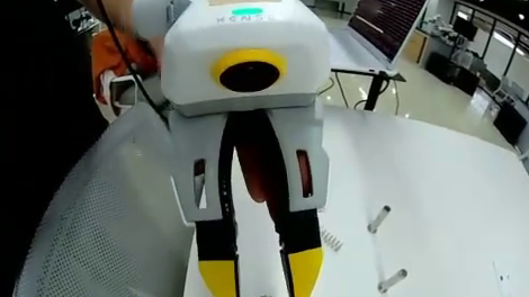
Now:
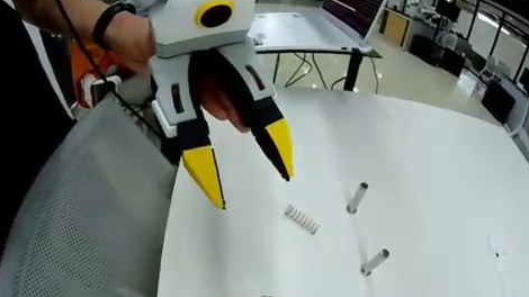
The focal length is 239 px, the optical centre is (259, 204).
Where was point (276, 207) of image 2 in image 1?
hidden
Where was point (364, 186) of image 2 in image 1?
[386, 209]
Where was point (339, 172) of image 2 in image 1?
[361, 192]
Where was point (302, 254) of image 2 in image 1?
[325, 270]
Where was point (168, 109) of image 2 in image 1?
moved
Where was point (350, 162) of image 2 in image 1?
[372, 183]
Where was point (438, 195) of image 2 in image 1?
[451, 218]
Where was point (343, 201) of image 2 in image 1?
[365, 221]
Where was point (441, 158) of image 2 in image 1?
[456, 182]
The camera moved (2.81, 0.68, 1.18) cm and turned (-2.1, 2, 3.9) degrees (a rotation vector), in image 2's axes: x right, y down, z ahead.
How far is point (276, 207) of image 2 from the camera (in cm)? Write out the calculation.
Match in image 1: hidden, so can't triangulate
Depth ~ 33.3 cm
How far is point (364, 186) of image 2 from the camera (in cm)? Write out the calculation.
Match in image 1: (386, 209)
Lens distortion: too large to triangulate
Depth ~ 28.6 cm
